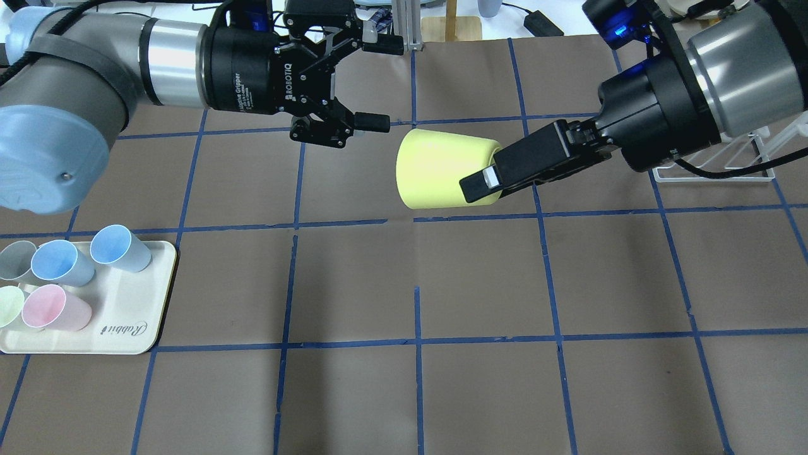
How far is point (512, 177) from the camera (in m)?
0.329
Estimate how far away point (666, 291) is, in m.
0.800
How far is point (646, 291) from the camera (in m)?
0.799
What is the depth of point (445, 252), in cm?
85.3
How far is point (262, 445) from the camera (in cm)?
73.0
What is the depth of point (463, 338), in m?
0.782
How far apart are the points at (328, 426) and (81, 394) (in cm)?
44.8
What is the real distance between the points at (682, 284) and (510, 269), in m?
0.308
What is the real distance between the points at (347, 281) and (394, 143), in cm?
32.2
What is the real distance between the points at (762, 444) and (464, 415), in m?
0.466
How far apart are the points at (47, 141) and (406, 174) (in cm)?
26.3
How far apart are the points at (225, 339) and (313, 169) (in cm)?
38.3
